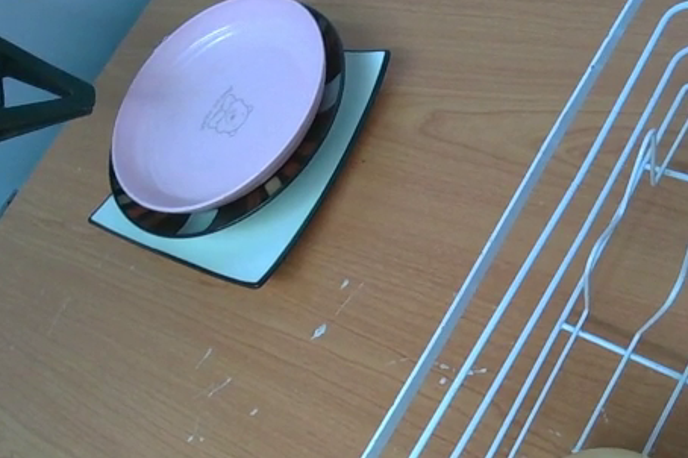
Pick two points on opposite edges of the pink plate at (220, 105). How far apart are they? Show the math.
True size ≈ 19.6 cm
Edge pixels: (125, 182), (317, 25)
Size in pixels = sqrt((317 - 125)^2 + (182 - 25)^2) = 248 px
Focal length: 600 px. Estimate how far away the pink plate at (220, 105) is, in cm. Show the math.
Distance from the camera = focal length * true size / size in pixels = 600 * 19.6 / 248 = 47.4 cm
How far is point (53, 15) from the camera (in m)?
0.65
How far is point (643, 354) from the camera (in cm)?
33.7
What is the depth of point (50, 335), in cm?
51.3
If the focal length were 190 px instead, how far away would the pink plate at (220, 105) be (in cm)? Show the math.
Distance from the camera = focal length * true size / size in pixels = 190 * 19.6 / 248 = 15.0 cm
